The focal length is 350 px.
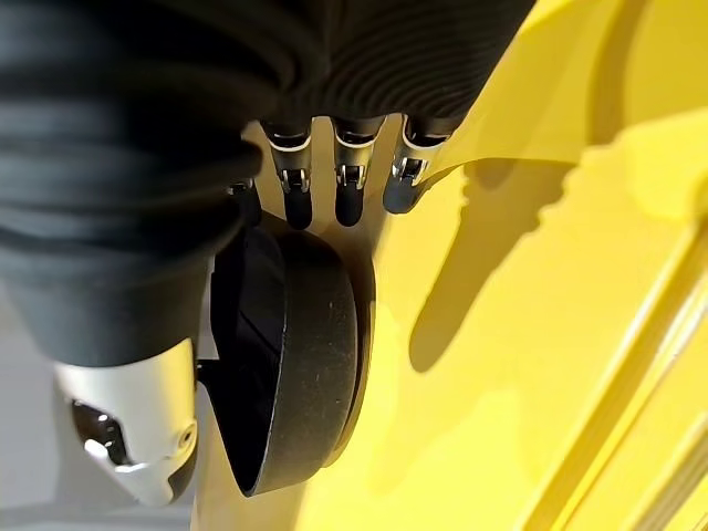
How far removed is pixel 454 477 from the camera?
0.14 m

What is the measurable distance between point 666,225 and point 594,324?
0.102 feet

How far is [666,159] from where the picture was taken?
0.289ft

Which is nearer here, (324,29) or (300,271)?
(324,29)

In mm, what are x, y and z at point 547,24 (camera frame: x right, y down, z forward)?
(67, -82, 111)

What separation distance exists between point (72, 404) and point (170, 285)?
3.7 centimetres

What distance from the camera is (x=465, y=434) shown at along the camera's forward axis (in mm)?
138

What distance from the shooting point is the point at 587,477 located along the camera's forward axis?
0.334 feet

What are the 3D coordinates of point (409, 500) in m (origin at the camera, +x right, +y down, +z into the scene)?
(0.034, 0.102, 0.164)

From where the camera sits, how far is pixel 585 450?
10.2 cm

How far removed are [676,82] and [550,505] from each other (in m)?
0.12

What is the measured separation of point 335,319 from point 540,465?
0.330 ft

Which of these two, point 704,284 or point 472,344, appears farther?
point 472,344

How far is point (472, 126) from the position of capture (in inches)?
5.27

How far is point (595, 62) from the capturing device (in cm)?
10.0

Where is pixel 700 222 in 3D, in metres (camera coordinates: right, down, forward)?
(0.088, -0.014, 0.083)

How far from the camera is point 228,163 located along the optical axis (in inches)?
2.34

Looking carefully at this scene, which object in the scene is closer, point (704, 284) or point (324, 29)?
point (324, 29)

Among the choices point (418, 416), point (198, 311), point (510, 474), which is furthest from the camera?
point (418, 416)

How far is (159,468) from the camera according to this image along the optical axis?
88 millimetres

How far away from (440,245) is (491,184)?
0.03 meters

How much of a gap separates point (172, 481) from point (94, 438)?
28 millimetres

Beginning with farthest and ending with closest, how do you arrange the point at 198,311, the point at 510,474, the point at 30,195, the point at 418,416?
the point at 418,416 → the point at 510,474 → the point at 198,311 → the point at 30,195
